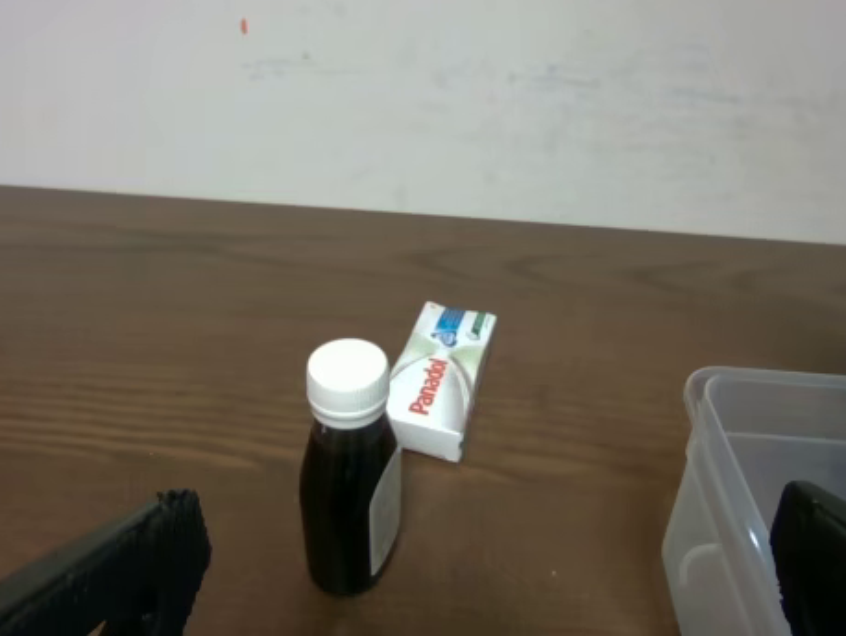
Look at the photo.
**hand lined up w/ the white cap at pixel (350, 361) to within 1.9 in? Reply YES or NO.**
NO.

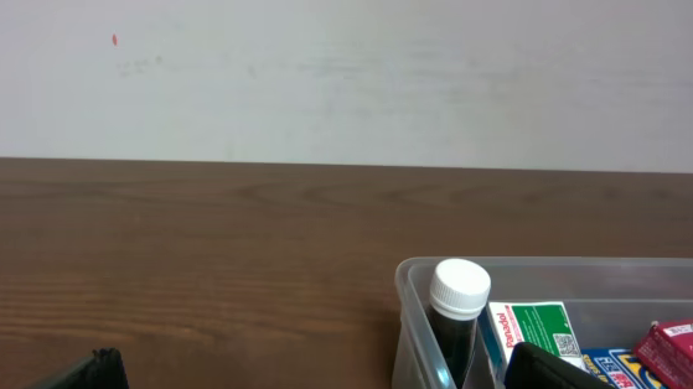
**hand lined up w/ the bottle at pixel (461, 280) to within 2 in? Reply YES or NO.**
NO.

